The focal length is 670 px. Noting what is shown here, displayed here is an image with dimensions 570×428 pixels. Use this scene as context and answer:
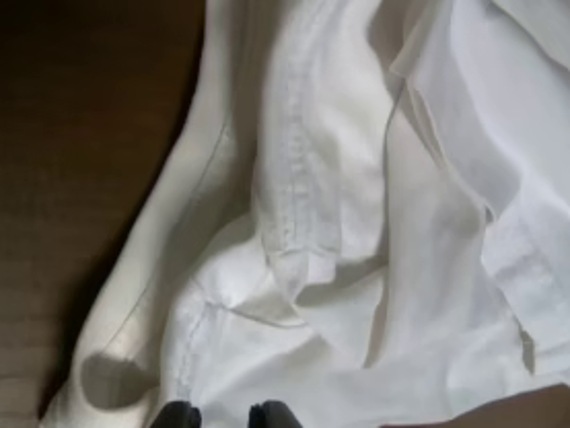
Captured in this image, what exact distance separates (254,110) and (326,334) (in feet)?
0.215

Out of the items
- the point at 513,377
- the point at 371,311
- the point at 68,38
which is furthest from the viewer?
the point at 513,377

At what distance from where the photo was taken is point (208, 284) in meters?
0.165

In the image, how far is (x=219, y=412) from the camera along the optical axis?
178 mm

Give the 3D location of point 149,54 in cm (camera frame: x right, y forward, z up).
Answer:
(-3.7, 17.5, 4.3)

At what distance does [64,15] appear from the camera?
6.37 inches

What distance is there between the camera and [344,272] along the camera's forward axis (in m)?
0.181

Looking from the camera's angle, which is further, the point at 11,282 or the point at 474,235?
the point at 474,235

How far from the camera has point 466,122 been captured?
0.576ft

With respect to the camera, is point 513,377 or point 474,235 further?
point 513,377

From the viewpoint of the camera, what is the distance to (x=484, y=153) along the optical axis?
180 millimetres

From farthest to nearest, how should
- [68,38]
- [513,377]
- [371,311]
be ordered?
[513,377], [371,311], [68,38]

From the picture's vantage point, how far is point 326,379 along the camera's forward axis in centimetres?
19.2

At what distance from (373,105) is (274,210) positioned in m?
0.040

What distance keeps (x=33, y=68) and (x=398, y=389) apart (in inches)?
5.47

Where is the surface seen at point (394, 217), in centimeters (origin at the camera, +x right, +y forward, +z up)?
(2.9, 18.3, -0.1)

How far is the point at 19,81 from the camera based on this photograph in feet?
0.519

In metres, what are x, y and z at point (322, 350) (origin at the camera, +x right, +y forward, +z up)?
(0.010, 0.186, -0.037)

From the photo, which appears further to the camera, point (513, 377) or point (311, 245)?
point (513, 377)

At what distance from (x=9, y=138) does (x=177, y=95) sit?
4.7 cm

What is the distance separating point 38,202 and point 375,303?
0.305 feet

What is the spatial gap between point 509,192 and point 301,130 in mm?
61

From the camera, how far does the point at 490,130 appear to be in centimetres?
17.7
